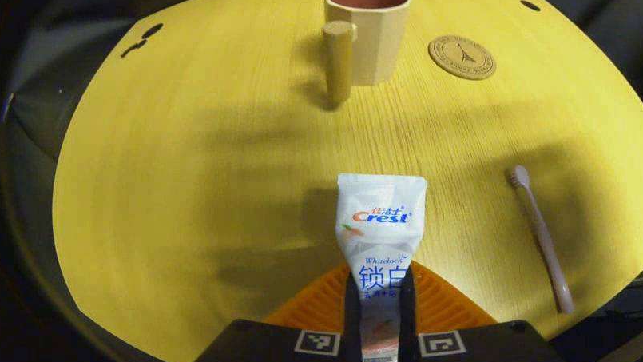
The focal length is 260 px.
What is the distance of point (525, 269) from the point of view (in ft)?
0.537

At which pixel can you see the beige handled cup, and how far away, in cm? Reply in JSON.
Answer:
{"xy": [368, 29], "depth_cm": 17.9}

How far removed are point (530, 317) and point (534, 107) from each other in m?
0.274

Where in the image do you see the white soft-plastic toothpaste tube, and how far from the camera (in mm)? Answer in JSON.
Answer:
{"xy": [381, 226], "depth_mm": 126}

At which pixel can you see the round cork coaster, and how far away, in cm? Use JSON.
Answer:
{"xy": [462, 56], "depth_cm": 24.8}

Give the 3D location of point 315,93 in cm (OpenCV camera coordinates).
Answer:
(-0.9, -10.2, 25.2)

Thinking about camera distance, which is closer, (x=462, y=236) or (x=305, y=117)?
(x=462, y=236)

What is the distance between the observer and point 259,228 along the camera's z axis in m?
0.212

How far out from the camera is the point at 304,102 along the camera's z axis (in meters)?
0.250

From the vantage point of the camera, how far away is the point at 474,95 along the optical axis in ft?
0.755

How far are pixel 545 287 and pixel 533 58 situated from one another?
362 mm

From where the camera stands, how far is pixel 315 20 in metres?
0.301

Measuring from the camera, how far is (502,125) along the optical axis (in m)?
0.214

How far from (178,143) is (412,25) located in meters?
0.349

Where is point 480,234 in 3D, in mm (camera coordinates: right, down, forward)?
(132, 56, 184)

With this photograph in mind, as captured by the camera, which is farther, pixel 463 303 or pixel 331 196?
pixel 331 196

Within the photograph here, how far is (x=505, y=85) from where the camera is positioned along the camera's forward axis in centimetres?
23.0

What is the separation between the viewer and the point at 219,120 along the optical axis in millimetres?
255

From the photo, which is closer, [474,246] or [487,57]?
[474,246]

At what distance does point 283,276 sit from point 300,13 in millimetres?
390
